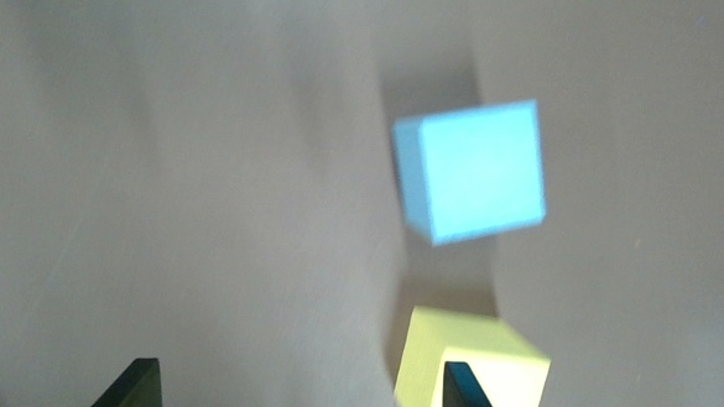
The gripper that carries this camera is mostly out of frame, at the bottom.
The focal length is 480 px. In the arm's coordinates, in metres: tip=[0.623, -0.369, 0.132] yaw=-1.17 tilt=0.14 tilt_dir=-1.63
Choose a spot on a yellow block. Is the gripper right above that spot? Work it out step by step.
Yellow block: pixel (510, 369)
Spot straight below the gripper: (288, 275)
Offset right in the image ≈ 0.117 m
Offset up in the image ≈ -0.041 m
Image right, in the arm's axes = (cos(yaw), sin(yaw)) = (cos(-1.17), sin(-1.17)) = (0.390, -0.921)
Image up, in the arm's axes = (-sin(yaw), cos(yaw)) = (0.921, 0.390)
Move = offset right × image right + offset up × image up = 0.117 × (0.390, -0.921) + (-0.041) × (0.921, 0.390) = (0.008, -0.124) m
Target = tip + move = (0.623, -0.369) + (0.008, -0.124) = (0.631, -0.493) m
Distance to move = √(0.008² + (-0.124)²) = 0.124 m
Lined up (within 0.02 m)? 0.124 ≥ 0.02, so no
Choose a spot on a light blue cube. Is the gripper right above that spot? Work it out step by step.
Light blue cube: pixel (469, 163)
Spot straight below the gripper: (288, 275)
Offset right in the image ≈ 0.091 m
Offset up in the image ≈ 0.070 m
Image right, in the arm's axes = (cos(yaw), sin(yaw)) = (cos(-1.17), sin(-1.17)) = (0.390, -0.921)
Image up, in the arm's axes = (-sin(yaw), cos(yaw)) = (0.921, 0.390)
Move = offset right × image right + offset up × image up = 0.091 × (0.390, -0.921) + 0.070 × (0.921, 0.390) = (0.100, -0.057) m
Target = tip + move = (0.623, -0.369) + (0.100, -0.057) = (0.723, -0.426) m
Distance to move = √(0.100² + (-0.057)²) = 0.115 m
Lined up (within 0.02 m)? 0.115 ≥ 0.02, so no
